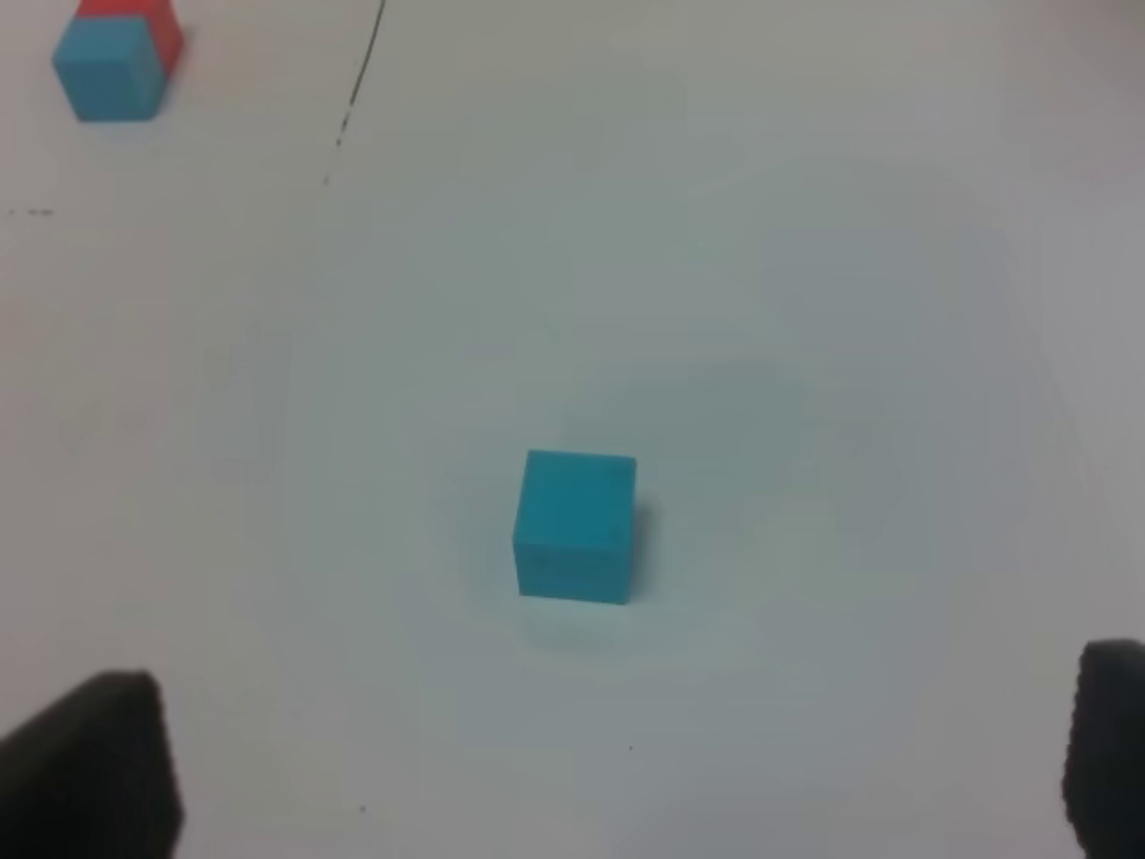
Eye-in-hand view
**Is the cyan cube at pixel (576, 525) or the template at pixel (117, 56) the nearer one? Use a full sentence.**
Depth-wise, of the cyan cube at pixel (576, 525) and the template at pixel (117, 56), the nearer is the cyan cube.

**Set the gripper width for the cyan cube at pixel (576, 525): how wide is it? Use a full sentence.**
The cyan cube at pixel (576, 525) is approximately 4cm in width.

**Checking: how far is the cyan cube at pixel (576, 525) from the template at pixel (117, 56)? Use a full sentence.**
Between the cyan cube at pixel (576, 525) and the template at pixel (117, 56), the distance is 39cm.

